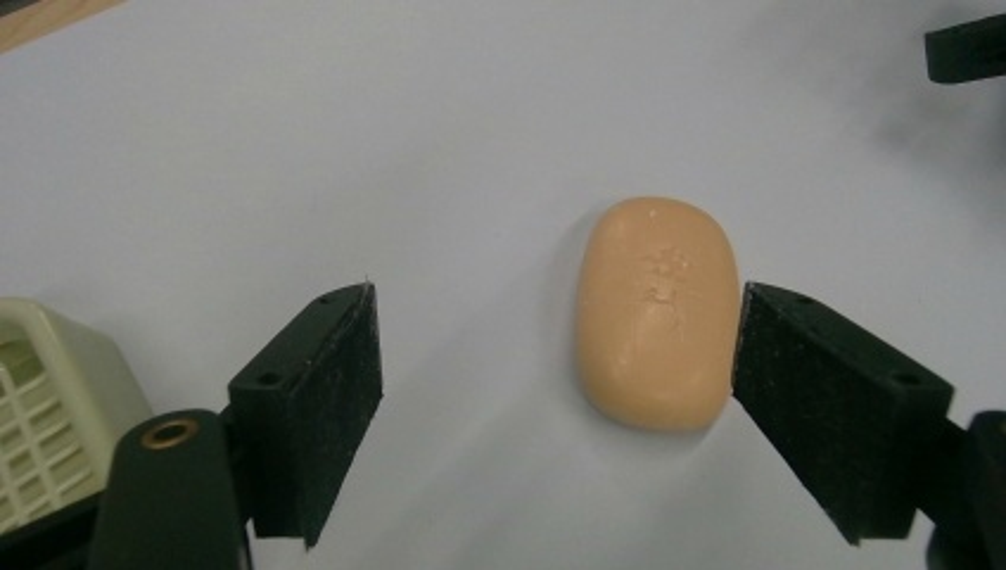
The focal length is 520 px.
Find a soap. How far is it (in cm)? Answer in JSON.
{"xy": [656, 312], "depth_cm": 17.1}
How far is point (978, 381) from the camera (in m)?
0.189
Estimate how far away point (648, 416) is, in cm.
16.5
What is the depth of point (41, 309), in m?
0.163
